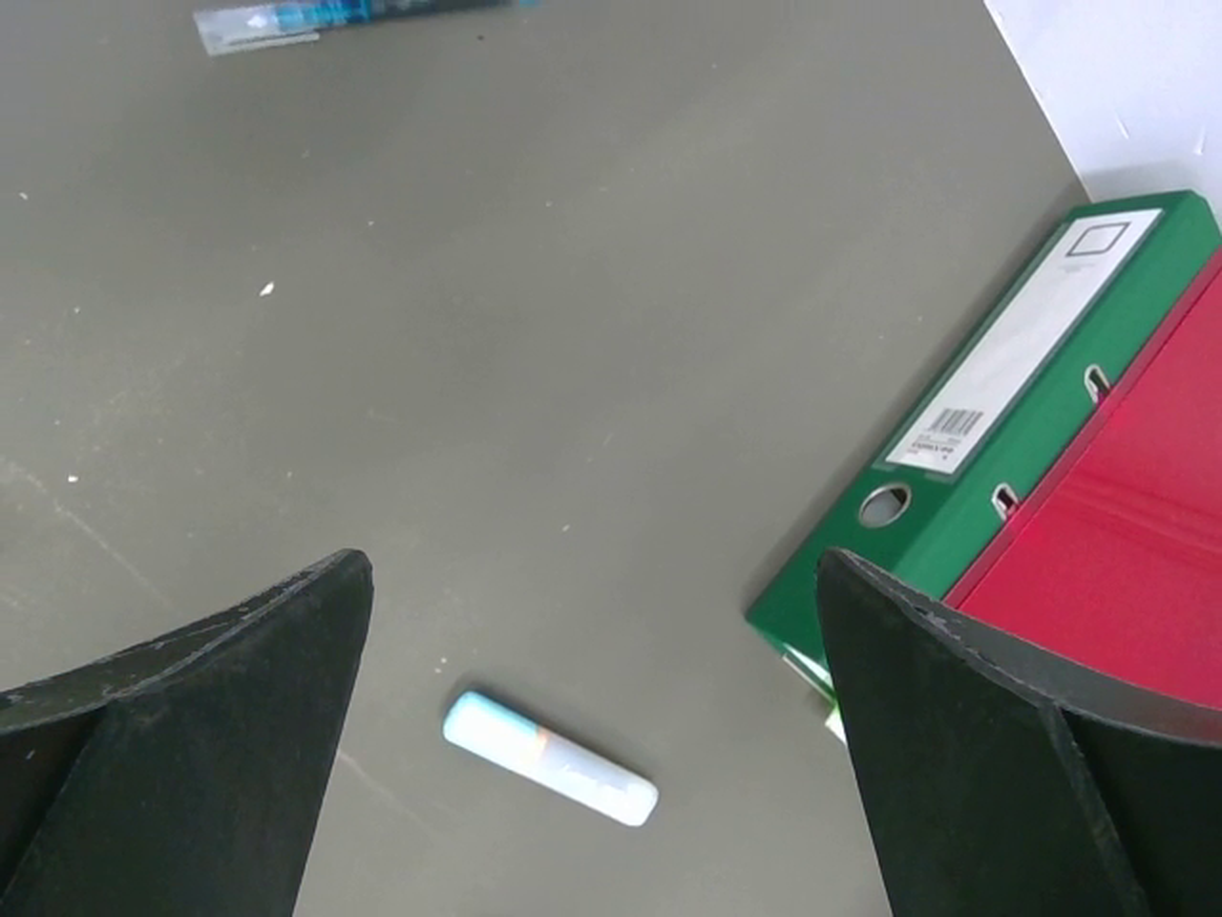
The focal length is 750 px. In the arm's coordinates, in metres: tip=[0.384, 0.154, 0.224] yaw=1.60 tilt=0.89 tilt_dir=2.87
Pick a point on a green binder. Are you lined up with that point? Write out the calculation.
Green binder: at (1075, 316)
Where the gripper would land if lowered straight down: (439, 491)
Error right in the picture ~ 0.307 m
Error up in the picture ~ 0.090 m
Picture right, in the arm's axes = (cos(yaw), sin(yaw)) = (cos(1.60), sin(1.60)) = (-0.029, 1.000)
Picture up, in the arm's axes = (-sin(yaw), cos(yaw)) = (-1.000, -0.029)
Move = error right * picture right + error up * picture up = 0.307 * (-0.029, 1.000) + 0.090 * (-1.000, -0.029) = (-0.099, 0.304) m
Goal = tip + move = (0.384, 0.154) + (-0.099, 0.304) = (0.285, 0.458) m
Distance to move = sqrt((-0.099)**2 + 0.304**2) = 0.320 m
Lined up (within 0.02 m)? 0.320 >= 0.02, so no
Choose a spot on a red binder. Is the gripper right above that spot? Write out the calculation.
Red binder: at (1100, 572)
Where the gripper would land if lowered straight down: (439, 491)
Error right in the picture ~ 0.329 m
Error up in the picture ~ -0.043 m
Picture right, in the arm's axes = (cos(yaw), sin(yaw)) = (cos(1.60), sin(1.60)) = (-0.029, 1.000)
Picture up, in the arm's axes = (-sin(yaw), cos(yaw)) = (-1.000, -0.029)
Move = error right * picture right + error up * picture up = 0.329 * (-0.029, 1.000) + (-0.043) * (-1.000, -0.029) = (0.033, 0.330) m
Goal = tip + move = (0.384, 0.154) + (0.033, 0.330) = (0.417, 0.484) m
Distance to move = sqrt(0.033**2 + 0.330**2) = 0.332 m
Lined up (within 0.02 m)? 0.332 >= 0.02, so no
